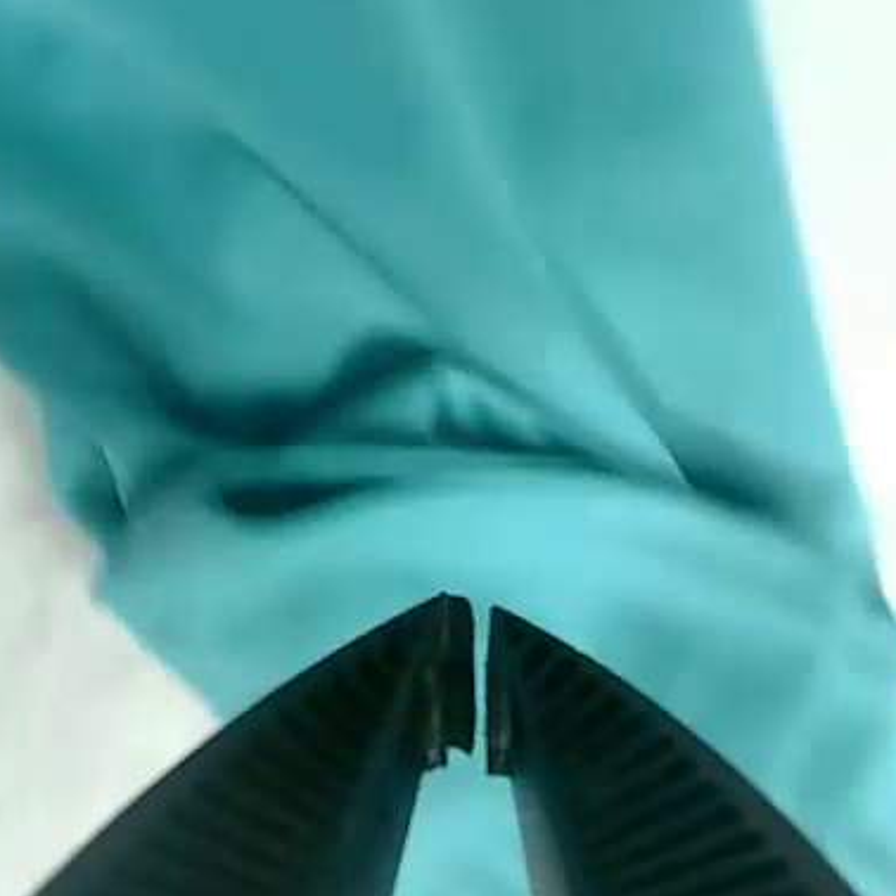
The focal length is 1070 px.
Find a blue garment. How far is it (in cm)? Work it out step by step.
Location: (463, 138)
Edge pixels: (64, 499), (812, 317)
Size in the image = √((812 − 64)² + (499 − 317)²) = 770 px
Real size ≈ 13.8 cm
Distance = focal length × real size ÷ size in the image = 1070 × 13.8 ÷ 770 = 19.2 cm
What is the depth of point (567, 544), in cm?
19.4
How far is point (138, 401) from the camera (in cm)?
17.6
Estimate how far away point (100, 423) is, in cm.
17.5
